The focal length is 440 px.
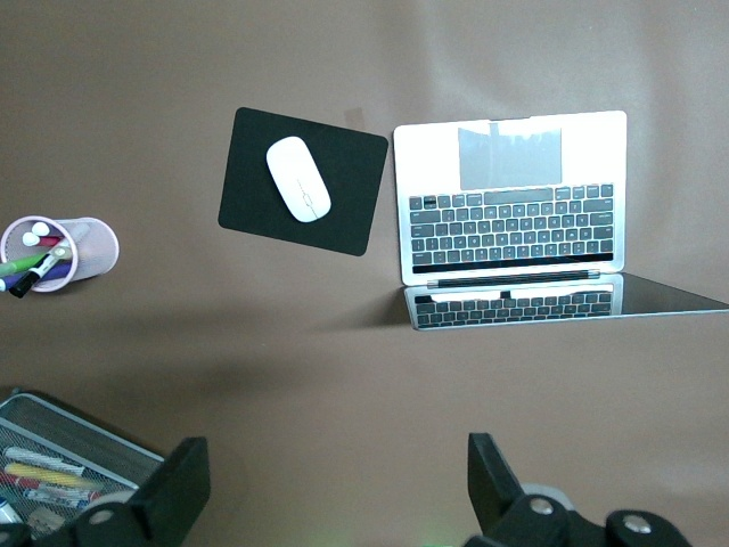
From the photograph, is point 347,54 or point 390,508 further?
point 390,508

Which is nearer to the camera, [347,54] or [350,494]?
[347,54]

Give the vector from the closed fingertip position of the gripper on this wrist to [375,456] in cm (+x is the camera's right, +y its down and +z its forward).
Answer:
(2.1, 20.1, 48.6)

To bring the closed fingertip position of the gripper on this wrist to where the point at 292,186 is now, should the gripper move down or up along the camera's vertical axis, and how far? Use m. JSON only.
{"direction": "up", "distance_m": 0.182}

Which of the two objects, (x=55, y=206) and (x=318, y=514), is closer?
(x=55, y=206)

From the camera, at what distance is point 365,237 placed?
605 mm

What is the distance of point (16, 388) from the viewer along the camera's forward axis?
64.8 centimetres

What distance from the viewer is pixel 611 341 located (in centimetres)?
61.7

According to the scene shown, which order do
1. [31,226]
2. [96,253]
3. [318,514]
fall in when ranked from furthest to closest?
[318,514] → [96,253] → [31,226]

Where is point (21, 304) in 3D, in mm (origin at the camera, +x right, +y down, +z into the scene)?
(-500, 38, 630)

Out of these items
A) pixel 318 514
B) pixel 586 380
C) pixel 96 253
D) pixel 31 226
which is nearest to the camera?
pixel 31 226

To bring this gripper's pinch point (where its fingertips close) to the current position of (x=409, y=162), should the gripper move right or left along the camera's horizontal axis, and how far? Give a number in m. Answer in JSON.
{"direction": "right", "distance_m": 0.065}

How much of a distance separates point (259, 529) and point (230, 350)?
286 mm

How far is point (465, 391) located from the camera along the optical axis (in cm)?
63.3

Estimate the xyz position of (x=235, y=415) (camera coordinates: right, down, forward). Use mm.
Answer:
(-195, 201, 647)

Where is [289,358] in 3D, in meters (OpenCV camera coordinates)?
(-0.112, 0.115, 0.632)

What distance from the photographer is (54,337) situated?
25.05 inches

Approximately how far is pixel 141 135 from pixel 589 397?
0.723 m

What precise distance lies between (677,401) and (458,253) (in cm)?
38.5

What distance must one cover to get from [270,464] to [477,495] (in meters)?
0.590

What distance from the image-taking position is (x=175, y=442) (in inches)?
25.79

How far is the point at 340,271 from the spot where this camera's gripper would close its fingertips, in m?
0.455

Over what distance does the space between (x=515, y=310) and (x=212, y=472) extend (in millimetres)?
512

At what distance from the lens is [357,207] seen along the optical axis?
598mm

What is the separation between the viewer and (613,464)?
2.109ft

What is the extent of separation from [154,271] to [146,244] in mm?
39

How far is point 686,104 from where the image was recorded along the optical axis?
569 mm
